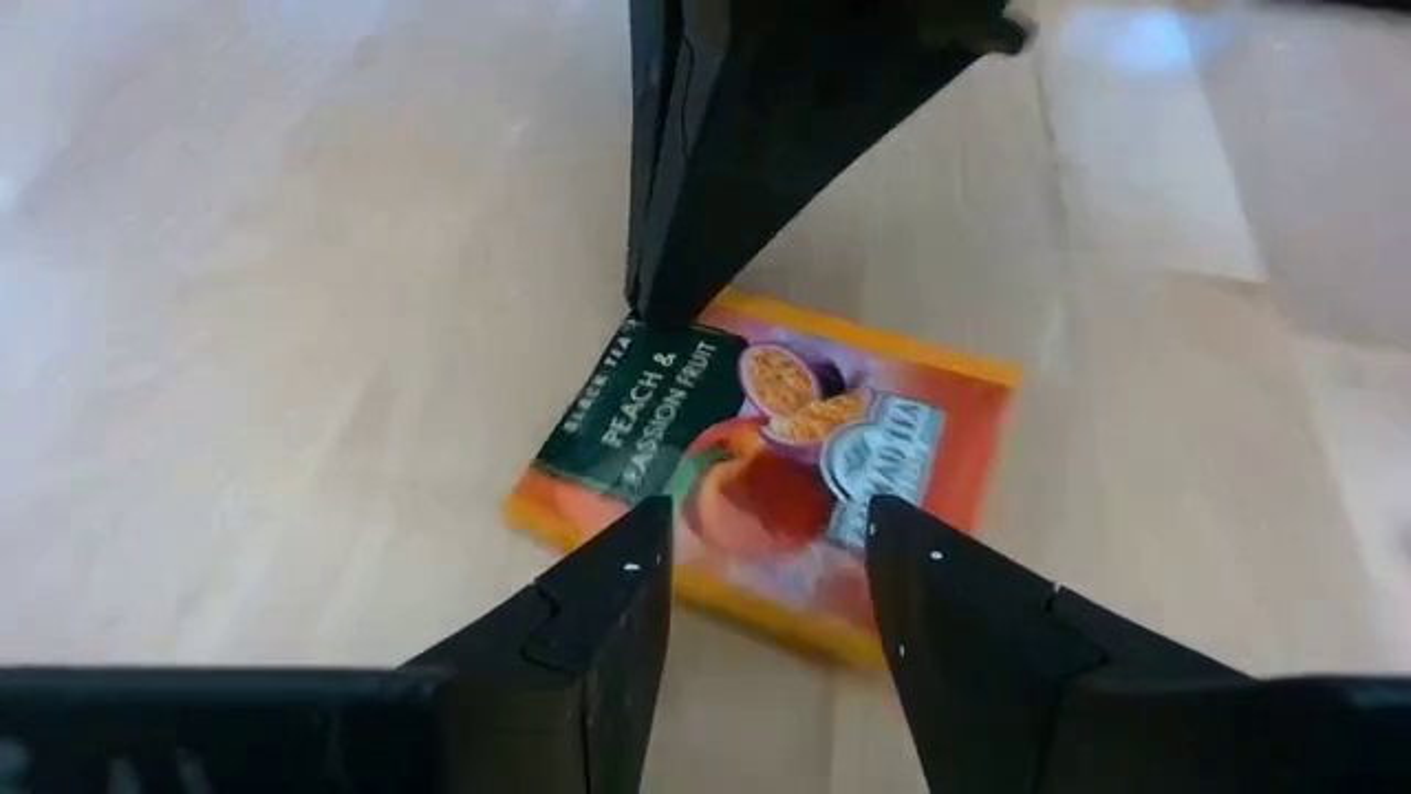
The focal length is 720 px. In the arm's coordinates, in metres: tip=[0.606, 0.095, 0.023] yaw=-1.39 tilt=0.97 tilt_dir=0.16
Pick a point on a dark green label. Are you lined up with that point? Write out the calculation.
Dark green label: pixel (664, 389)
Where the gripper would land if it went straight down: (770, 559)
Gap right in the image: about -0.019 m
Gap up in the image: about 0.035 m
Image right, in the arm's axes = (cos(yaw), sin(yaw)) = (cos(-1.39), sin(-1.39)) = (0.180, -0.984)
Image up, in the arm's axes = (-sin(yaw), cos(yaw)) = (0.984, 0.180)
Move = gap right * image right + gap up * image up = -0.019 * (0.180, -0.984) + 0.035 * (0.984, 0.180) = (0.031, 0.025) m
New position = tip + move = (0.606, 0.095) + (0.031, 0.025) = (0.637, 0.120) m
Length of the move = sqrt(0.031^2 + 0.025^2) = 0.040 m
Lined up (within 0.02 m)? 0.040 >= 0.02, so no
